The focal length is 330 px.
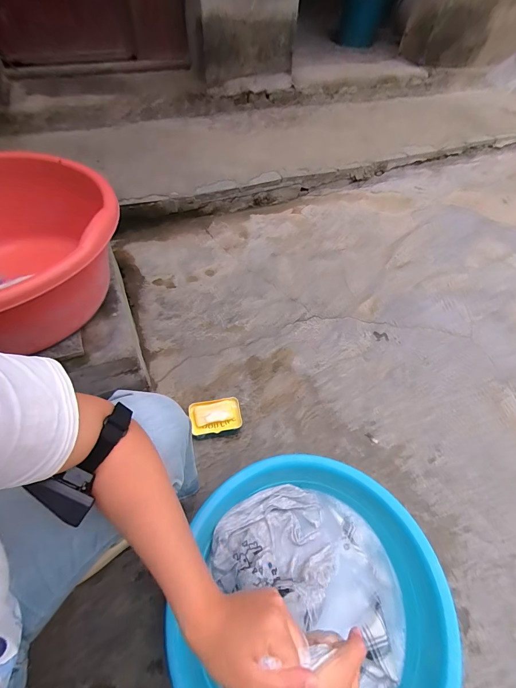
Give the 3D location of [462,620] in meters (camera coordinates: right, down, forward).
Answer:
(0.409, 0.551, 0.659)

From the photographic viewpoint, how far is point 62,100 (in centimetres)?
139.9

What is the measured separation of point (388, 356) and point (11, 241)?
116.6 cm

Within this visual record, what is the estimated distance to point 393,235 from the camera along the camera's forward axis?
4.670 feet

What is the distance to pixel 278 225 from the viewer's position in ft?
4.710

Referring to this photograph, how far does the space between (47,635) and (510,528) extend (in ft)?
3.251

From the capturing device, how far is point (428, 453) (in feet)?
2.801

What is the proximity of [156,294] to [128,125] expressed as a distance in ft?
2.959

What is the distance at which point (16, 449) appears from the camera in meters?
0.252

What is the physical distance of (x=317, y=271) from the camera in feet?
4.211

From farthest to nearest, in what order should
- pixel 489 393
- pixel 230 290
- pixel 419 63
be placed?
pixel 419 63 > pixel 230 290 > pixel 489 393

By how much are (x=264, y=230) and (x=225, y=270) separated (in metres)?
0.286

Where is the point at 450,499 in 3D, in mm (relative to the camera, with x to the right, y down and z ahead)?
(461, 372, 789)

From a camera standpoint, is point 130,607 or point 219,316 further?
point 219,316

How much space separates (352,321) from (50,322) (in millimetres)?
873

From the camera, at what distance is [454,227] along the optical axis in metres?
1.479

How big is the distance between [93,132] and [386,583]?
6.030 ft

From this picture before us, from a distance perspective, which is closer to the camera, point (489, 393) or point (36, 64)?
point (489, 393)

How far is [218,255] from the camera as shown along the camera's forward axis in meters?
1.310

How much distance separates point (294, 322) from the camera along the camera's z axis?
3.660 ft

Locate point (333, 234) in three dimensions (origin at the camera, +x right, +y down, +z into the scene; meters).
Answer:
(0.317, -0.460, 1.391)

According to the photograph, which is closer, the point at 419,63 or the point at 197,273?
the point at 197,273

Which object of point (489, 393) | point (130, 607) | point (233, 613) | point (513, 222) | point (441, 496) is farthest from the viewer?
point (513, 222)
